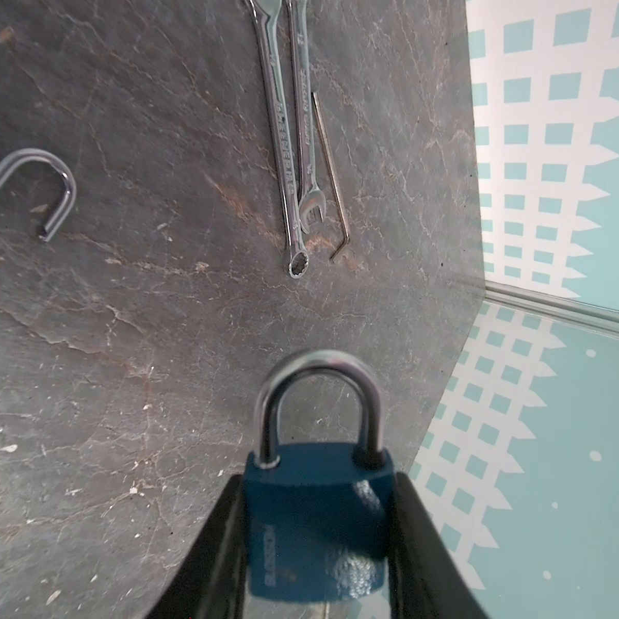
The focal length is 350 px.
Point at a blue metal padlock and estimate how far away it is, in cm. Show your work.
Location: (319, 488)
Edges: (243, 479), (393, 473)
Size in pixels = √((393 − 243)² + (479 − 473)²) = 150 px
Actual size ≈ 3.6 cm
Depth = focal length × actual size ÷ size in pixels = 350 × 3.6 ÷ 150 = 8.4 cm
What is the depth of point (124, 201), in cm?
15.8
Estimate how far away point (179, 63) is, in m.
0.161
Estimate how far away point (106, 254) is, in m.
0.158
